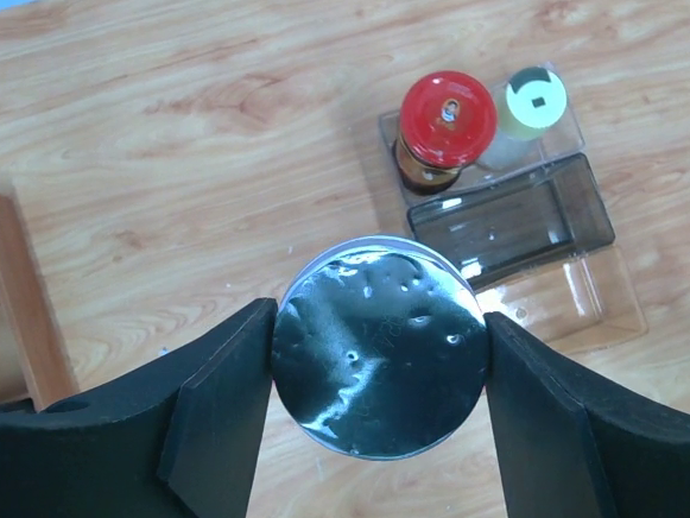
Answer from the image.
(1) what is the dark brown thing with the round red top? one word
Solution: Jar
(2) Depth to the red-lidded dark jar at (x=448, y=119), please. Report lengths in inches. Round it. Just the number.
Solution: 14
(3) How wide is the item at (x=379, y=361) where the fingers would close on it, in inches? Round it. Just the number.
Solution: 2
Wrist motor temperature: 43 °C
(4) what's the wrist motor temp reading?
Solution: The wrist motor temperature is 43 °C.
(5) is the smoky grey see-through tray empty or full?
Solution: The smoky grey tray is empty.
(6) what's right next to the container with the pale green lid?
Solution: The dark container with the red lid is right next to it.
